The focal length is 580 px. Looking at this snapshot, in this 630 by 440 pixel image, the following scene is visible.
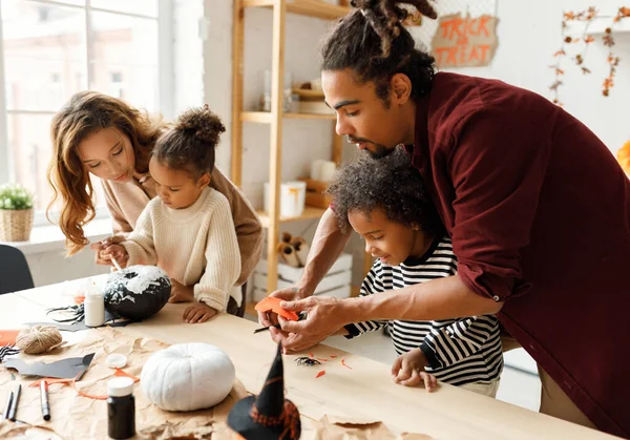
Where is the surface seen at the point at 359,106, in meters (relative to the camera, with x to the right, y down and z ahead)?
(0.09, -0.22, 1.13)

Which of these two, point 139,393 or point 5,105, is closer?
point 139,393

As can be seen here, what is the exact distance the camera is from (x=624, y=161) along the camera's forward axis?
2258 mm

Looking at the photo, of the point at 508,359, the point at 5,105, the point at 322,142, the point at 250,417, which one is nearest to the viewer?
the point at 250,417

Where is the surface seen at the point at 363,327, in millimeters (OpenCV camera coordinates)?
(117, 256, 1396)

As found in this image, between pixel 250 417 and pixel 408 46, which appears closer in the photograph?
pixel 250 417

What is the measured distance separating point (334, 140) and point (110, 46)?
1437 mm

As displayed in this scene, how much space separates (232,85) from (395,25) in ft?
6.42

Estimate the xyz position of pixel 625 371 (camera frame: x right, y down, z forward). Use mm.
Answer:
(609, 297, 1146)

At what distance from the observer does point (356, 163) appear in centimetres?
142

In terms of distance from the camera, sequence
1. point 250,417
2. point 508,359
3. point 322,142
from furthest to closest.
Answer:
1. point 322,142
2. point 508,359
3. point 250,417

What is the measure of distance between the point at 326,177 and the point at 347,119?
2181 millimetres

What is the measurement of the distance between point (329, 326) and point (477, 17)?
2439 millimetres

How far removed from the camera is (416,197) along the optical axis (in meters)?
1.30

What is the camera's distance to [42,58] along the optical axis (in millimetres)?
2447

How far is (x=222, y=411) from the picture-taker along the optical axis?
106cm

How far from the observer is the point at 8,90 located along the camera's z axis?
236 cm

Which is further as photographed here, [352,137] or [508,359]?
[508,359]

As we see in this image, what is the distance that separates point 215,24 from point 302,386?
2.10m

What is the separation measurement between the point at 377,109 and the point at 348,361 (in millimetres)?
546

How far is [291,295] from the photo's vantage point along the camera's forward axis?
55.4 inches

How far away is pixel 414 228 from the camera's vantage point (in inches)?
52.1

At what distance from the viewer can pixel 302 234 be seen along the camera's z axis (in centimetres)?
354
